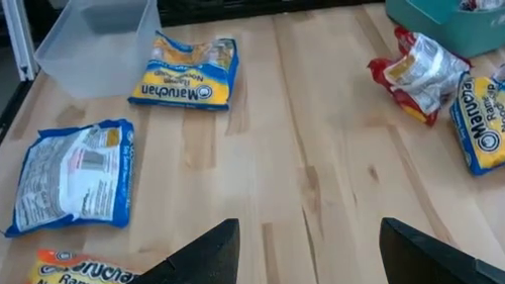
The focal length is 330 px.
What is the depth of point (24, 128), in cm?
42.7
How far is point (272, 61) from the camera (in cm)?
49.2
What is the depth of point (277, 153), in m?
0.384
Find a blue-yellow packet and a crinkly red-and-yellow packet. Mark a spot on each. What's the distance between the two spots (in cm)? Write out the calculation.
Blue-yellow packet: at (189, 77), depth ~ 41.9 cm
Crinkly red-and-yellow packet: at (72, 278), depth ~ 26.6 cm
Offset across the image ~ 21.6 cm
Depth offset = 41.9 - 26.6 = 15.3 cm
Straight-line distance = sqrt(offset across the image**2 + depth offset**2) = sqrt(21.6**2 + 15.3**2) = 26.5 cm
